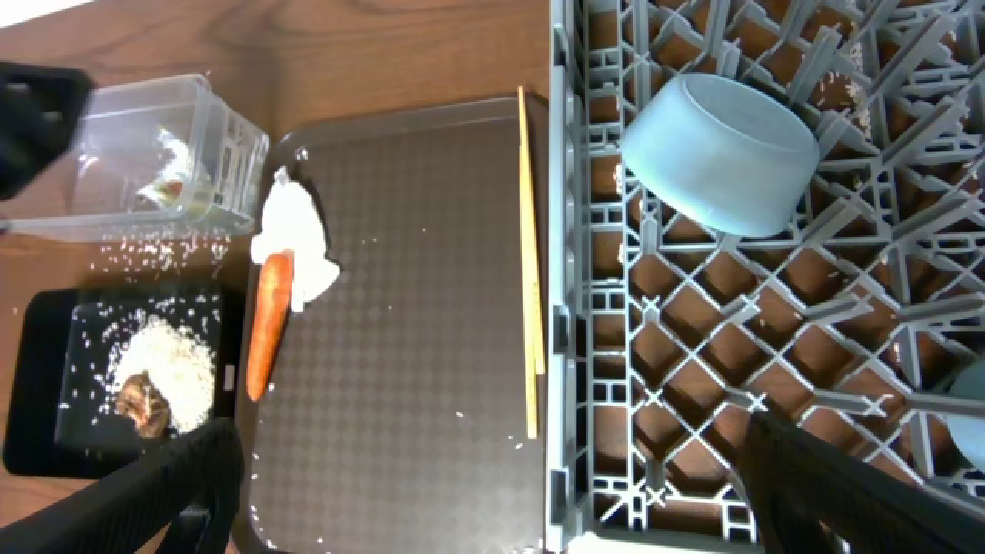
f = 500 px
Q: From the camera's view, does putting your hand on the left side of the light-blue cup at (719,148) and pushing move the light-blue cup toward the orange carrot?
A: No
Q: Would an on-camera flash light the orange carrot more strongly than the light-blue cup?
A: No
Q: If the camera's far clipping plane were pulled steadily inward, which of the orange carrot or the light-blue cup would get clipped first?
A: The orange carrot
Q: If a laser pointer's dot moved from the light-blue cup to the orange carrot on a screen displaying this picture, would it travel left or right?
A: Left
